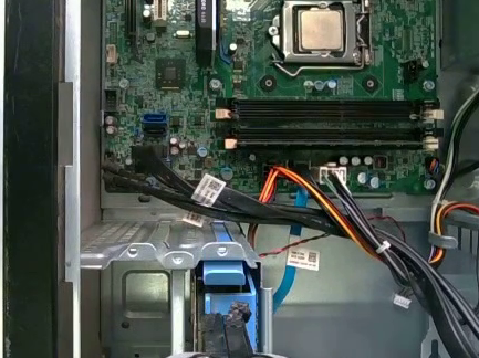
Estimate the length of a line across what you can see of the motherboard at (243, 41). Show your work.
Physical size: about 24.4 cm
Edges: (105, 41), (437, 41)
Apparent size = 437 - 105 = 332 px
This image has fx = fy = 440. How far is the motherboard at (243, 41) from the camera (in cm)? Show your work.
Distance = focal length * physical size / apparent size = 440 * 24.4 / 332 = 32.3 cm
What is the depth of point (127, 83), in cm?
31.5
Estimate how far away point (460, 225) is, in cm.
28.5
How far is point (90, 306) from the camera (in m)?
0.29
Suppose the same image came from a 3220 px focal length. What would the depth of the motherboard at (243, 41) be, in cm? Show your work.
Distance = focal length * physical size / apparent size = 3220 * 24.4 / 332 = 236.7 cm
